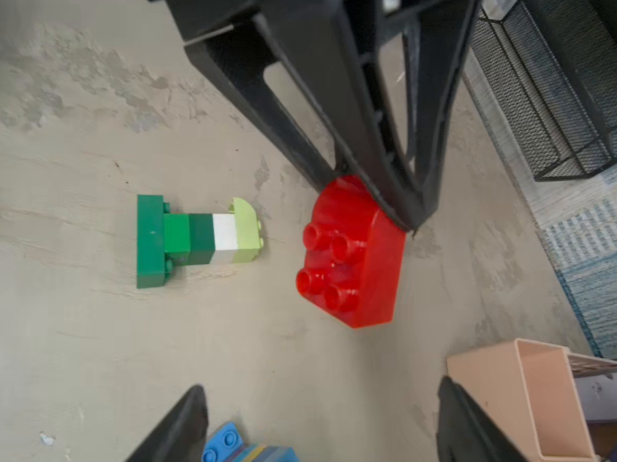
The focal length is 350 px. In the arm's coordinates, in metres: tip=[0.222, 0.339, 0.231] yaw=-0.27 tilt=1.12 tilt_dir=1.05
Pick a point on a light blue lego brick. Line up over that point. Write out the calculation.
Light blue lego brick: at (224, 442)
Going straight down, the gripper lands at: (186, 444)
Offset right in the image ≈ 0.022 m
Offset up in the image ≈ 0.002 m
Image right, in the arm's axes = (cos(yaw), sin(yaw)) = (cos(-0.27), sin(-0.27)) = (0.964, -0.267)
Image up, in the arm's axes = (-sin(yaw), cos(yaw)) = (0.267, 0.964)
Move = offset right · image right + offset up · image up = 0.022 · (0.964, -0.267) + 0.002 · (0.267, 0.964) = (0.022, -0.004) m
Target = tip + move = (0.222, 0.339) + (0.022, -0.004) = (0.244, 0.335) m
Length of the move = √(0.022² + (-0.004)²) = 0.022 m
Lined up before moving (within 0.02 m)? 0.022 ≥ 0.02, so no
